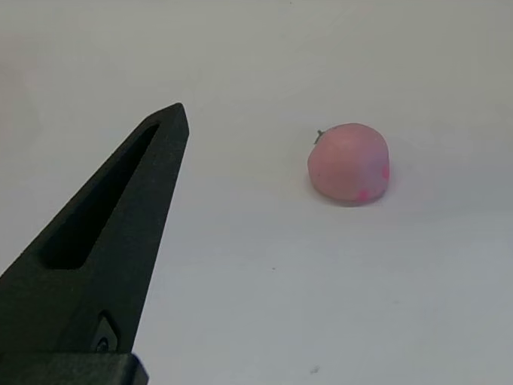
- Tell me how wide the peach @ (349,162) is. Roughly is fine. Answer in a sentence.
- Edge to edge, the peach @ (349,162) spans 60 mm.
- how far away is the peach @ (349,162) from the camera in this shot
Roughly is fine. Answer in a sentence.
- From the lens, the peach @ (349,162) is about 338 mm away.
